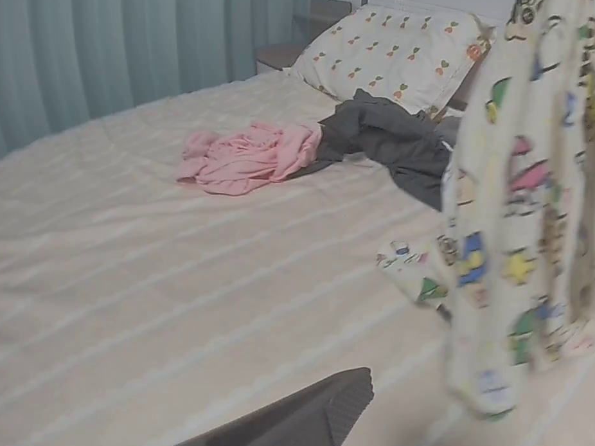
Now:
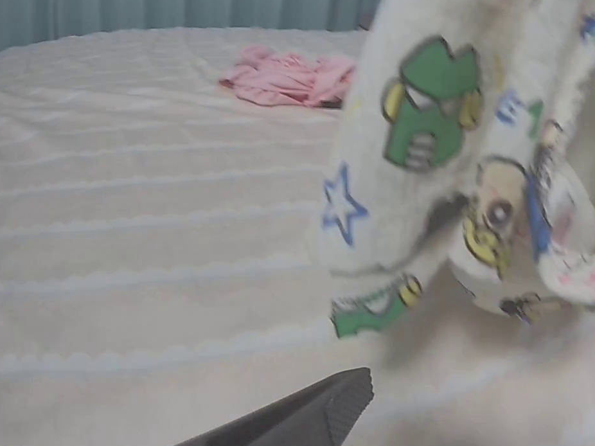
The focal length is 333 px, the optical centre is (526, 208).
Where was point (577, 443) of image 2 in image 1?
[586, 371]
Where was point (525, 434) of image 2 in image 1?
[557, 376]
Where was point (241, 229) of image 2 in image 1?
[305, 317]
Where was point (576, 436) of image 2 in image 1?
[584, 368]
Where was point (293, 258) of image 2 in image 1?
[360, 323]
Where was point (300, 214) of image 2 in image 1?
[342, 288]
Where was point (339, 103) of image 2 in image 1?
[303, 170]
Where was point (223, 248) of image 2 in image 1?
[303, 337]
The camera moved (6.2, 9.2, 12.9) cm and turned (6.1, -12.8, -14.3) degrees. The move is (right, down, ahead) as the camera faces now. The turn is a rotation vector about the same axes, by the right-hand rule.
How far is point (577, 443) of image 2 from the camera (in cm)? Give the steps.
Match in image 1: (586, 371)
Lens distortion: too large to triangulate
Estimated depth ≈ 21.8 cm
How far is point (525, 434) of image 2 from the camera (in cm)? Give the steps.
Match in image 1: (557, 376)
Lens distortion: too large to triangulate
Estimated depth ≈ 21.3 cm
